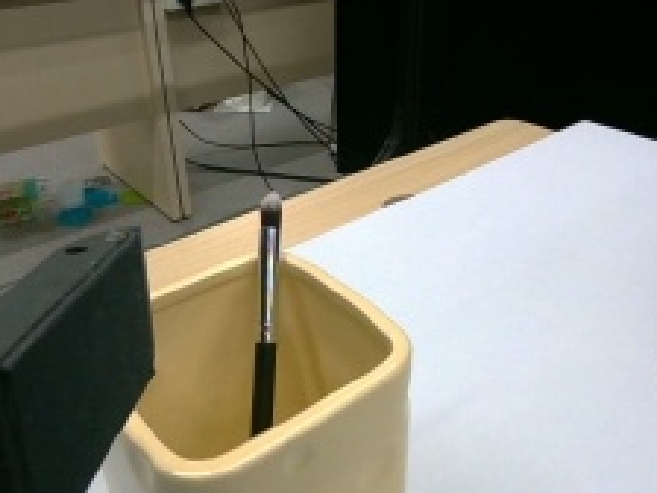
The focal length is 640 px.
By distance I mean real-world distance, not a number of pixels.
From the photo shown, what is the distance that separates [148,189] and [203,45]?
494 mm

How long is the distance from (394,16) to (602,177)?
105.8 centimetres

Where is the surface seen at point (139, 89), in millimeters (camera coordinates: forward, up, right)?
(1623, 403, -481)

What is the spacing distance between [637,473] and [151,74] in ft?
5.109

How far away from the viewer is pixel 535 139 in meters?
0.663

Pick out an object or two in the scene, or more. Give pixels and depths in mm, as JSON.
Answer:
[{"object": "cup", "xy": [265, 447], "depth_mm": 161}, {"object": "brush", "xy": [265, 315], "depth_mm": 221}]

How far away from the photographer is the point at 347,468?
0.182 meters

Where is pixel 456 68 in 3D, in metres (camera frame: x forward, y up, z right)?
(1.458, 0.417, 0.301)

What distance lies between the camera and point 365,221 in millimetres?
490

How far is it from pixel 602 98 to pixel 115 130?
140.3cm

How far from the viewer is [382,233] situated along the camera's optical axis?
47.1cm

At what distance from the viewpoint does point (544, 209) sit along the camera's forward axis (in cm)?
49.2

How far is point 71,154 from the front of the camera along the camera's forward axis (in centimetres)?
226.0

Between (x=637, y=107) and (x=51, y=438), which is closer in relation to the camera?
(x=51, y=438)

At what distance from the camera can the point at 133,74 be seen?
5.247ft

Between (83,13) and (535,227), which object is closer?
(535,227)

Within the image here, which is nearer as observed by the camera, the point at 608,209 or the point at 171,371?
the point at 171,371

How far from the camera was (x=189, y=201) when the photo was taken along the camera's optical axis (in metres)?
1.875
